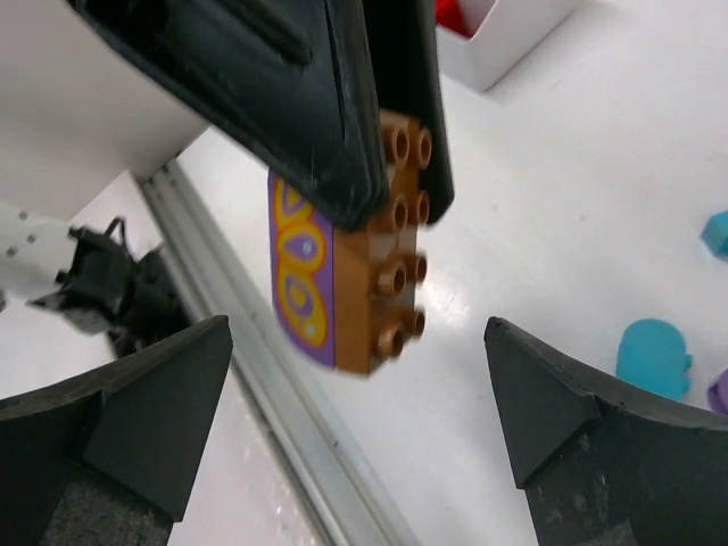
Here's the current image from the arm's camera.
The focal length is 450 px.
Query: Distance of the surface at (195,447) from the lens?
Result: Approximately 12.1 cm.
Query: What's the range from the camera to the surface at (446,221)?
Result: Looks like 44.1 cm.
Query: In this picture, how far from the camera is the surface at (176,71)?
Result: I'd say 9.9 cm.
